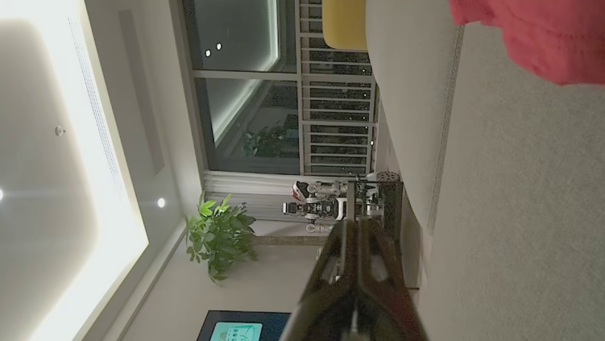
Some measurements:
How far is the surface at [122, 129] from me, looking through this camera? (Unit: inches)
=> Approximately 145.8 inches.
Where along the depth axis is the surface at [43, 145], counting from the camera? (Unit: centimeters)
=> Around 285.9 centimeters.
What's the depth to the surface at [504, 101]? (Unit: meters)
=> Estimated at 0.294 meters.
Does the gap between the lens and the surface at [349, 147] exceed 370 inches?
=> No.
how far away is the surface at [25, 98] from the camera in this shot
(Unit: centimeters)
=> That's 269.1 centimeters.
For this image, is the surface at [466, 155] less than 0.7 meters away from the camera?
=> Yes.
